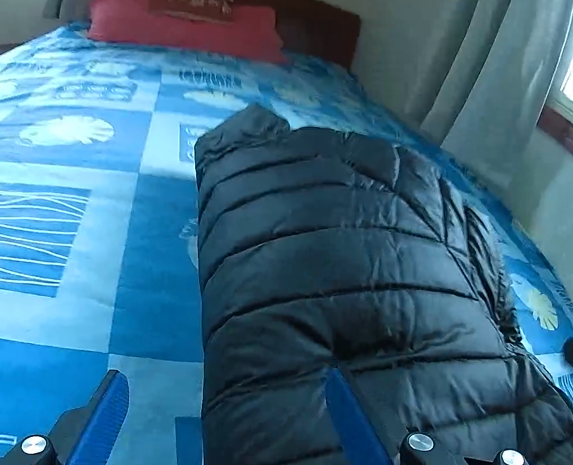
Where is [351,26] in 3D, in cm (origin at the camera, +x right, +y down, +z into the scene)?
(38.8, -111.7, 159.7)

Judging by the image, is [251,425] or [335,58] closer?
[251,425]

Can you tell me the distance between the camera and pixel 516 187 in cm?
72.1

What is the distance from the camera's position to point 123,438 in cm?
14.6

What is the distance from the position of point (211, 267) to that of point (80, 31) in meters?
1.474

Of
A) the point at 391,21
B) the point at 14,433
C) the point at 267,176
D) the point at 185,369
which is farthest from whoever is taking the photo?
the point at 391,21

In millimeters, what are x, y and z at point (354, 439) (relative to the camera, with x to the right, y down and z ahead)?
(21, 56, 82)

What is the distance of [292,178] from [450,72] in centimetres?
87.1

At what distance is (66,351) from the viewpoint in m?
0.170

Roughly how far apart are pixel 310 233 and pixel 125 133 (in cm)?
34.9

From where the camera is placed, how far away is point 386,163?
0.251 meters

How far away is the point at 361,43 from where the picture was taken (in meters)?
1.603

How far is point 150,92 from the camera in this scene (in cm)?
58.9

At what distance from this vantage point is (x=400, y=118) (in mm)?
1191

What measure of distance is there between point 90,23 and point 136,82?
846 millimetres

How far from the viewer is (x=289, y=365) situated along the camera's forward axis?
0.468 feet

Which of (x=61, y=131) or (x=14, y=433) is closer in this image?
(x=14, y=433)

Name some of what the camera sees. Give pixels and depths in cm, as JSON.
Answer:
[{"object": "dark wooden headboard", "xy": [308, 23], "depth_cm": 154.0}, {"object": "blue patterned bedspread", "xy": [0, 248], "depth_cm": 20.3}, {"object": "black puffer jacket", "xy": [337, 305], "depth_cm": 16.1}, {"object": "red pillow", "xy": [185, 23], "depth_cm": 112.4}]
